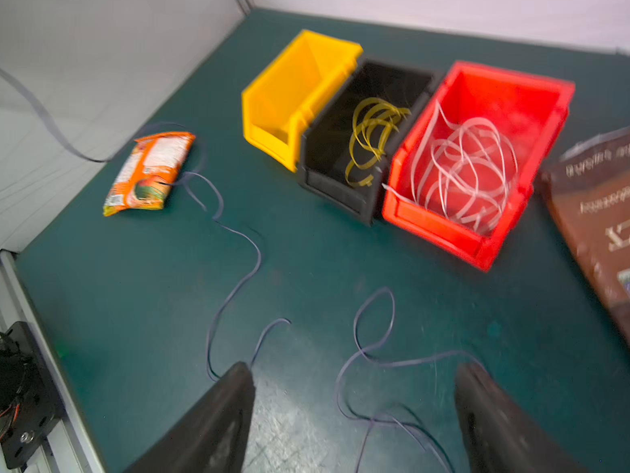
Vertical direction from the gripper's centerline to the black bin @ (406, 87) in wrist view: Up
the yellow bin @ (288, 94) forward distance from tips along the tool axis: 41.3 centimetres
camera depth of the black bin @ (406, 87): 37.9 centimetres
fingertips to the red bin @ (524, 101): 33.3 centimetres
up/down move to align with the yellow bin @ (288, 94) (tool frame): Up: 6.6 centimetres
the black bin @ (406, 87) lateral position vs fingertips: Right: 7.5 centimetres
